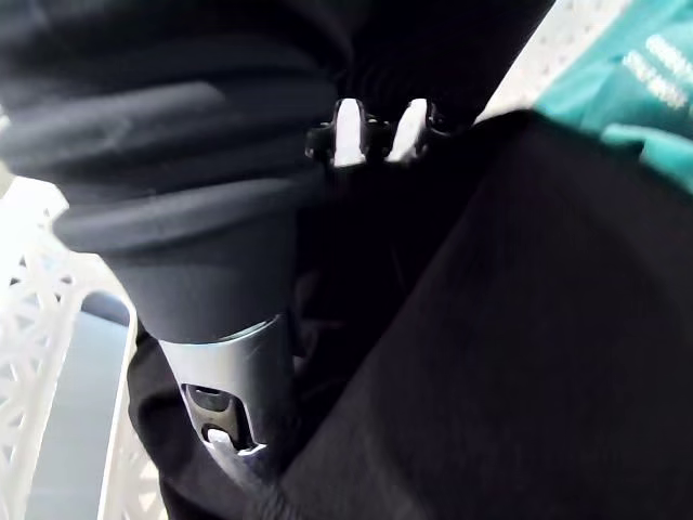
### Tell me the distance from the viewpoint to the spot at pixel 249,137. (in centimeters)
The depth is 5.0 cm.

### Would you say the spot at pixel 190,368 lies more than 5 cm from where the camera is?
Yes

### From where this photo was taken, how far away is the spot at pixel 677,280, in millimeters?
The camera is 84 mm from the spot at pixel 677,280.

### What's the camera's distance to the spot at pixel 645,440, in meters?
Maybe 0.068 m.

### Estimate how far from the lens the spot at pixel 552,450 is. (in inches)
Its depth is about 2.8 in.

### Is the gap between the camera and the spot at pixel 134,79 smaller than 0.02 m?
No

